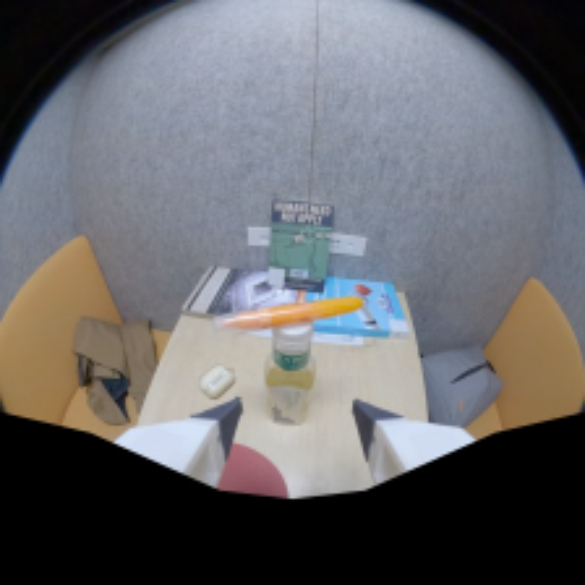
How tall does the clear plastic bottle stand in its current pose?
I'd say 20.4cm.
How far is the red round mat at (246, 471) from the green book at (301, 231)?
My estimate is 48.4cm.
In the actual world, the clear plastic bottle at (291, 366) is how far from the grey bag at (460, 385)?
Looks like 56.9cm.
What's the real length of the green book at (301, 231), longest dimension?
That's around 20.4cm.
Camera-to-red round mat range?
Somewhere near 24.6cm.
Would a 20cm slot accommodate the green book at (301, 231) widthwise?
yes
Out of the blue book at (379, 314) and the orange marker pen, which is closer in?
That would be the orange marker pen.
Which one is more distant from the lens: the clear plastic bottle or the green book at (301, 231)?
The green book, I'd say.
